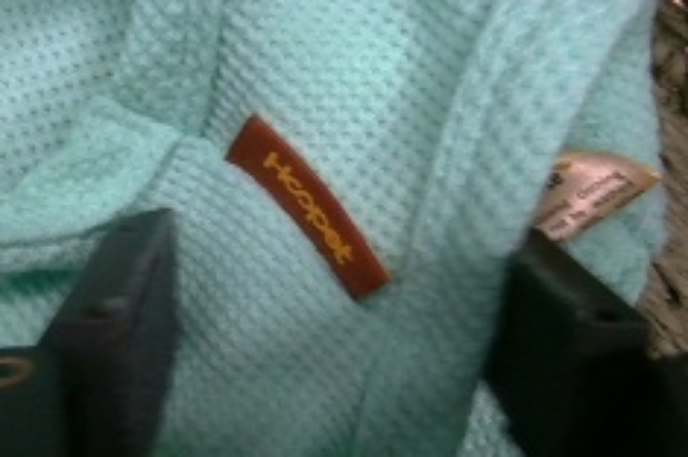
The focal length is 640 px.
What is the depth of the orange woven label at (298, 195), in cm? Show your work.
Real size ≈ 2.8 cm
Edge pixels: (240, 130), (378, 286)
Size in the image = √((378 - 240)² + (286 - 130)²) = 208 px
Distance = focal length · real size / size in the image = 640 · 2.8 / 208 = 8.6 cm
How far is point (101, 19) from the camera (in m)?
0.09
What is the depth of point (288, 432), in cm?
9.0
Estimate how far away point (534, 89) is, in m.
0.07
